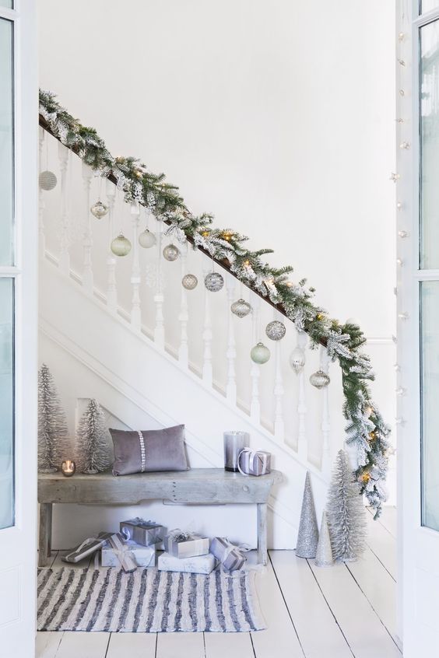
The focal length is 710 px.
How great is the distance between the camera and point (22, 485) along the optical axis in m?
2.18

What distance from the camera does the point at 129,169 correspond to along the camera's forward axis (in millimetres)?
3168

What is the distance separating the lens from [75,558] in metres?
3.01

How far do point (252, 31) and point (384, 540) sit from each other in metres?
2.93

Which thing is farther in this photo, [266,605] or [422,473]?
[266,605]

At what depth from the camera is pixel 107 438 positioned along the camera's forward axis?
3.23 meters

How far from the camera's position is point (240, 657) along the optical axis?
89.3 inches

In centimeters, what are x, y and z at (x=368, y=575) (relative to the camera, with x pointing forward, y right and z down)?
(301, 64, 105)

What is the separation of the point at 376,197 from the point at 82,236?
69.2 inches

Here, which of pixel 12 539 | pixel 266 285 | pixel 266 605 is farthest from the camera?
pixel 266 285

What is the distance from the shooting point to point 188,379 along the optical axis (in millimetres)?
3318

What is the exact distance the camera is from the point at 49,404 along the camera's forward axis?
3.14 metres

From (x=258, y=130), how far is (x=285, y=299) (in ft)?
4.74

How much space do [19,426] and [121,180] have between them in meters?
1.39

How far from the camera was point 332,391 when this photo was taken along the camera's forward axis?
419 cm

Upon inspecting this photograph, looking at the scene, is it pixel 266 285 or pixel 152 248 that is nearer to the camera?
pixel 266 285

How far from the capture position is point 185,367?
3309 mm

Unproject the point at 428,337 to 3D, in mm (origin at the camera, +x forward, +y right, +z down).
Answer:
(2170, 641, 27)

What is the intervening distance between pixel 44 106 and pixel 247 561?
220cm

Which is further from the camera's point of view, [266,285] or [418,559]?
[266,285]

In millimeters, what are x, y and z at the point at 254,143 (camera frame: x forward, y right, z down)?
(4184, 210, -1098)

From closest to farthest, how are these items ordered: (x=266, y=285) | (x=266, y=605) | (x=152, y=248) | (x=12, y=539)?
(x=12, y=539) → (x=266, y=605) → (x=266, y=285) → (x=152, y=248)

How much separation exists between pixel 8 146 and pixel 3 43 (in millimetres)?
306
